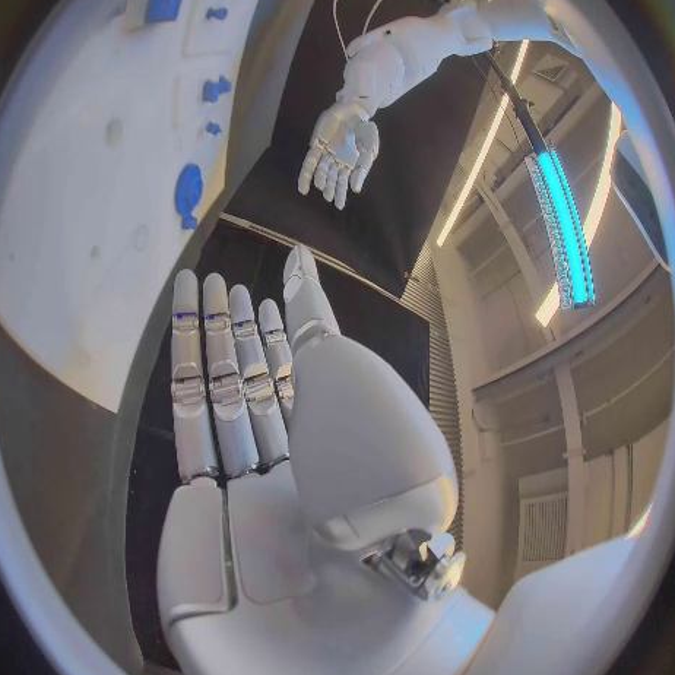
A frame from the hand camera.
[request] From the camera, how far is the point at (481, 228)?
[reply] Approx. 228.3 centimeters.
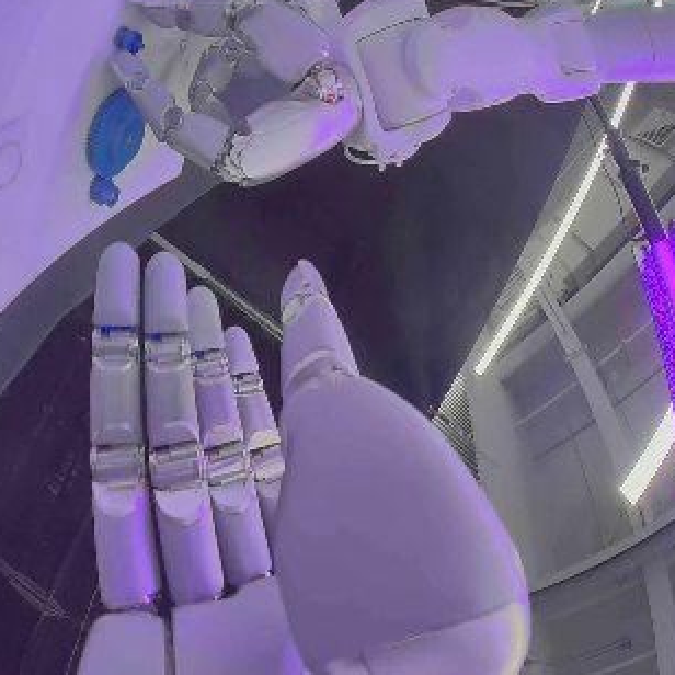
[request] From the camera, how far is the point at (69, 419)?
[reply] Approx. 53.2 centimeters.
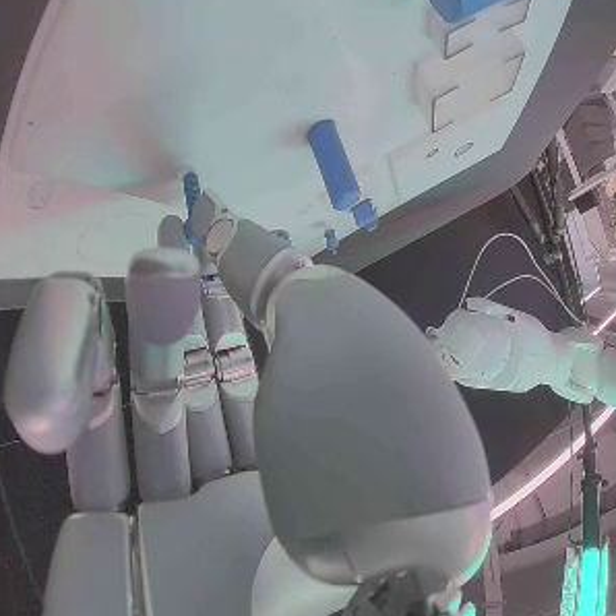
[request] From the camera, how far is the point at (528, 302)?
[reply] Approx. 66.1 centimeters.
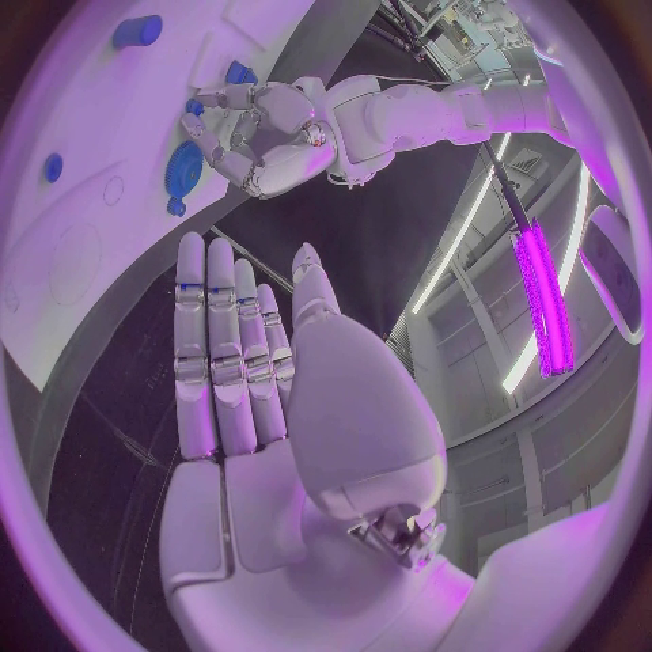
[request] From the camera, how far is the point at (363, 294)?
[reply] Approx. 102.7 centimeters.
